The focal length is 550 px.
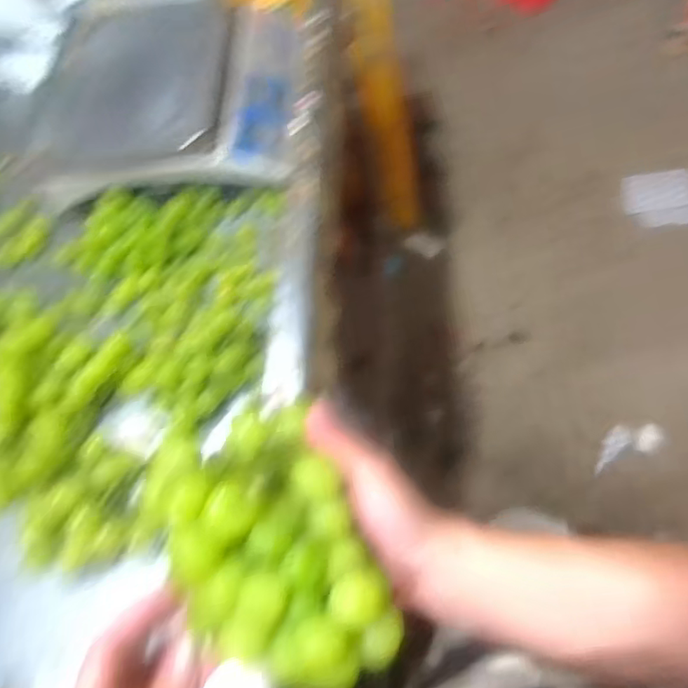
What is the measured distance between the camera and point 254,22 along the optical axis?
0.778 metres

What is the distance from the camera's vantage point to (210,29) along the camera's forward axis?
30.89 inches

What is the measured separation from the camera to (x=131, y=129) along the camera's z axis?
0.762 m

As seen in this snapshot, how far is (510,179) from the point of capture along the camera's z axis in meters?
1.555

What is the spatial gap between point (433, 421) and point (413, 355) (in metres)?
0.171

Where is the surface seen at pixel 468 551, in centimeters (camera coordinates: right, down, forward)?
(7.4, 11.9, 31.9)

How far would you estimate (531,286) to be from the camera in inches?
59.10

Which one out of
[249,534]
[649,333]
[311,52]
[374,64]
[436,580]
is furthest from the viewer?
[649,333]

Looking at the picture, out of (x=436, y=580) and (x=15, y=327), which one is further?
(x=15, y=327)

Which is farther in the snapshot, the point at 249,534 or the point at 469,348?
the point at 469,348

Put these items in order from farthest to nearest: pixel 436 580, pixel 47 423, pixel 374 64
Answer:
pixel 374 64
pixel 47 423
pixel 436 580

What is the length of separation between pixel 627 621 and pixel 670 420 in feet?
3.983

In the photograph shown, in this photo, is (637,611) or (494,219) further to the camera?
(494,219)

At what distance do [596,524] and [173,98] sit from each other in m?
1.229

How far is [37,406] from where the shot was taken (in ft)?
2.145

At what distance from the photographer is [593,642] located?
295mm

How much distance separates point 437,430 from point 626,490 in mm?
485

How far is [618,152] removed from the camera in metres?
1.522

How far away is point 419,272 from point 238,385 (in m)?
0.876

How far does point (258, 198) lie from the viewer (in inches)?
30.23

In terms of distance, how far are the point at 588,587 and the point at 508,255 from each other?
1.322m

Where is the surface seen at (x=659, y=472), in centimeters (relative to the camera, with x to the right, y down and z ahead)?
(77.3, 31.4, 126.0)

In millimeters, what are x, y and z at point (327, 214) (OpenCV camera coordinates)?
(-17, -163, 689)
